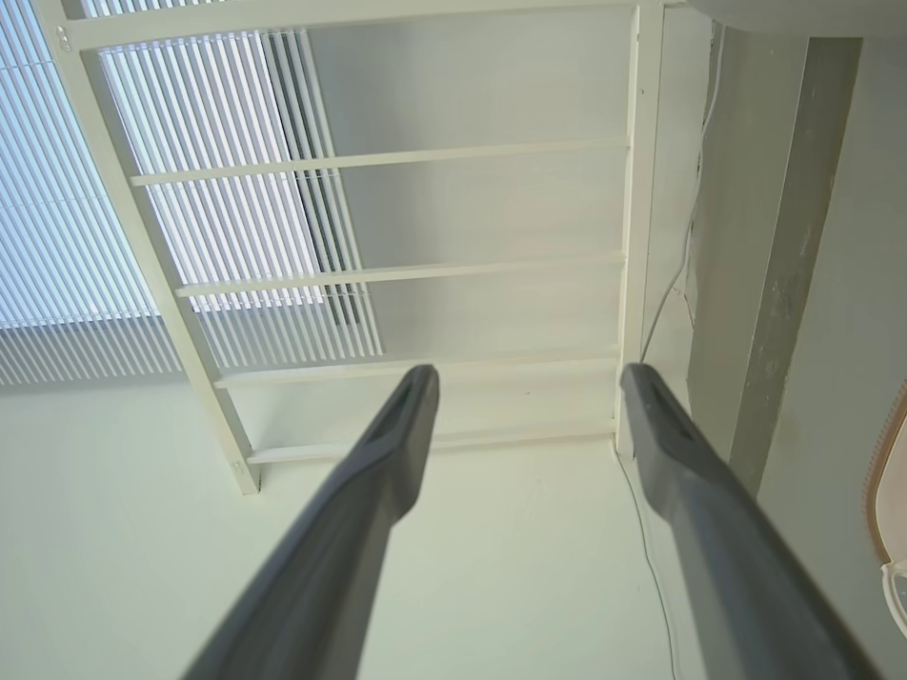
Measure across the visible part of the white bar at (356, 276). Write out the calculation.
True span: about 85.7 cm
Edge pixels: (175, 291), (623, 256)
Span in pixels = sqrt((623 - 175)^2 + (291 - 256)^2) = 449 px
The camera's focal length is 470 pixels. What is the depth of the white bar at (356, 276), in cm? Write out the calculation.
Distance from the camera = focal length * true span / span in pixels = 470 * 85.7 / 449 = 89.7 cm
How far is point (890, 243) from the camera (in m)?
0.56
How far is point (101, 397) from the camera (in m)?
1.20
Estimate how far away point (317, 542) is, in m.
0.07
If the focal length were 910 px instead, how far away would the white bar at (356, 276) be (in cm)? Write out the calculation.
Distance from the camera = focal length * true span / span in pixels = 910 * 85.7 / 449 = 173.7 cm
